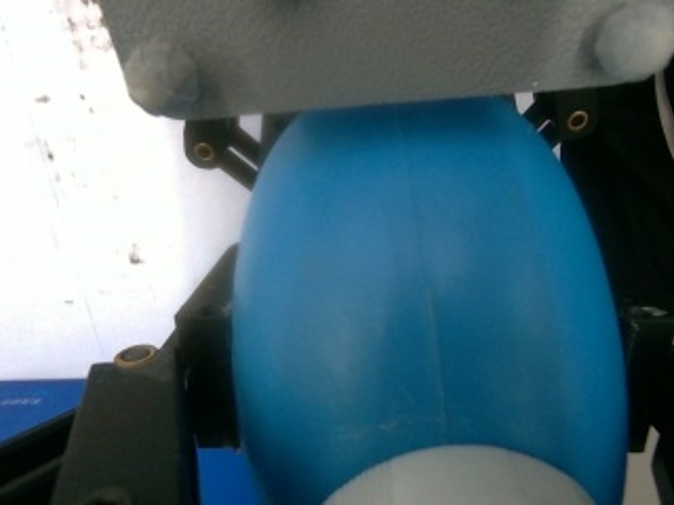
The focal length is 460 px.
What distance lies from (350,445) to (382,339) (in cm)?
1.4

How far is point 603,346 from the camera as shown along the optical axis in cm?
6.3

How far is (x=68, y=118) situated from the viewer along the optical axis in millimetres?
268

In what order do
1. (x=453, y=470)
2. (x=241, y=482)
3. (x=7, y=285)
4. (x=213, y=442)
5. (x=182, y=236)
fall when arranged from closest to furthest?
(x=453, y=470)
(x=213, y=442)
(x=241, y=482)
(x=182, y=236)
(x=7, y=285)

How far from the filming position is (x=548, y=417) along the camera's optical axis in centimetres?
5.9

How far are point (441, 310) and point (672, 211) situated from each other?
36.6 cm

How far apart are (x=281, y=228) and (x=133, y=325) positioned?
0.892ft

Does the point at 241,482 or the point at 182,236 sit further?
the point at 182,236

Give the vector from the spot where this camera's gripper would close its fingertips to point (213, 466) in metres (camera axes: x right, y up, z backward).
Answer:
(-0.078, -0.101, -0.122)

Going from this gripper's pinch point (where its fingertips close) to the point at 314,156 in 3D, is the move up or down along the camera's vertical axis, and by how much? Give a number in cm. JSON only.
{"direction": "up", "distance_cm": 2.3}

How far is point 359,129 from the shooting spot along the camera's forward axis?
0.239 feet

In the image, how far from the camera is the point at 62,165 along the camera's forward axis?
277mm

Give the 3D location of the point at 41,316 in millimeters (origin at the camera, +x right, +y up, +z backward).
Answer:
(-196, -43, -311)

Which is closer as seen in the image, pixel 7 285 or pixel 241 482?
pixel 241 482

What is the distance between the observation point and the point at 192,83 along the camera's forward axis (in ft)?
0.238

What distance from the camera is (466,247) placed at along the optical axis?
6.4cm

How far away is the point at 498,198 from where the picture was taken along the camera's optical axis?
0.215 ft

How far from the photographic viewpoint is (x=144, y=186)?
276mm

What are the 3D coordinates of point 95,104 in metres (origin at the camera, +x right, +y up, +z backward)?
(-0.136, 0.084, -0.264)

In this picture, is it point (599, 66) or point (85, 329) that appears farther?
point (85, 329)

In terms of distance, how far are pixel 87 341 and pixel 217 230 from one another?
0.411ft

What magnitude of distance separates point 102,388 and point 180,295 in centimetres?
23.9

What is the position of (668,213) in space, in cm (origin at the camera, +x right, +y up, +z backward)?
(25.5, 3.0, -33.7)

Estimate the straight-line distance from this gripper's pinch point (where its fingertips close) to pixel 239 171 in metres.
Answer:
0.053

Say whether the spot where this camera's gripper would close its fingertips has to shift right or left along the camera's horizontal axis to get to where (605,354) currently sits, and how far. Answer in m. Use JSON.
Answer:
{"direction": "right", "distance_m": 0.023}

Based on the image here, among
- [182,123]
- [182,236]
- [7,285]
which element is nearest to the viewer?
[182,123]

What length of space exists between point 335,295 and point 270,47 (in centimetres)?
3.9
